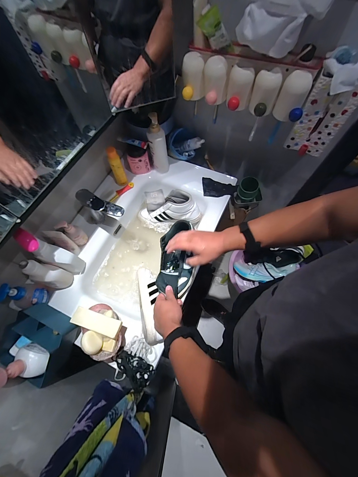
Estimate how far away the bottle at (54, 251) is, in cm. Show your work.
Edges: (13, 236), (84, 270)
Real size across the view ≈ 23.7 cm
Size in pixels = √((84 - 13)² + (270 - 236)²) = 79 px
Focal length ≈ 200 px
Distance = focal length × real size / size in pixels = 200 × 23.7 / 79 = 60.0 cm
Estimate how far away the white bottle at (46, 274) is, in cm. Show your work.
Edges: (19, 265), (72, 284)
Real size across the view ≈ 17.5 cm
Size in pixels = √((72 - 19)² + (284 - 265)²) = 56 px
Distance = focal length × real size / size in pixels = 200 × 17.5 / 56 = 62.5 cm
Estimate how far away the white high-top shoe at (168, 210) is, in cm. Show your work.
Edges: (138, 214), (201, 214)
Real size across the view ≈ 26.1 cm
Size in pixels = 201 - 138 = 63 px
Distance = focal length × real size / size in pixels = 200 × 26.1 / 63 = 82.9 cm
